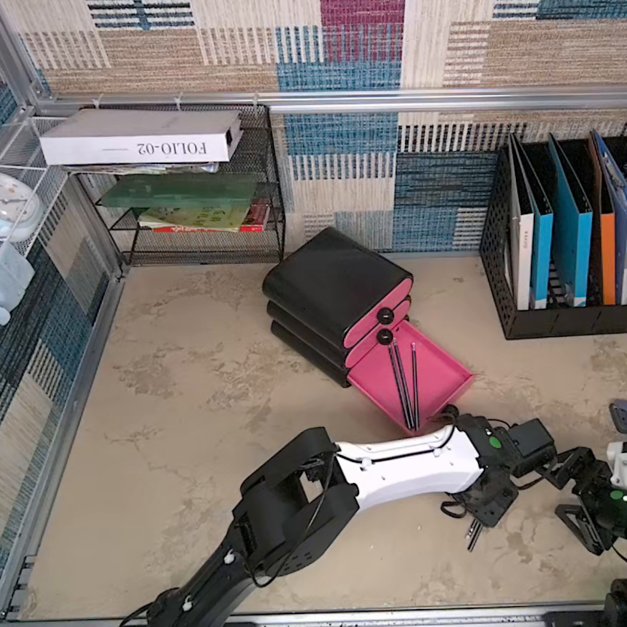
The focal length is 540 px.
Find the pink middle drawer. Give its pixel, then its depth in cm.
(367, 342), 94.9 cm
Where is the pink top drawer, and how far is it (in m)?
(385, 306), 0.924 m
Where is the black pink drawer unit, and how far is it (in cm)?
(349, 322), 88.4 cm
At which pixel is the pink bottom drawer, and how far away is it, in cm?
(441, 375), 101.9 cm
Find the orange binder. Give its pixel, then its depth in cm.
(602, 240), 91.9 cm
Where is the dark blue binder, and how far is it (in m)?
(623, 199), 0.900 m
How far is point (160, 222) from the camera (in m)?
0.986
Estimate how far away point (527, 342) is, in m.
1.091
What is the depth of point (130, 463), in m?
0.940
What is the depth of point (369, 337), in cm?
94.9
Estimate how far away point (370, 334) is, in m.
0.952
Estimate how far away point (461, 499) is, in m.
0.772
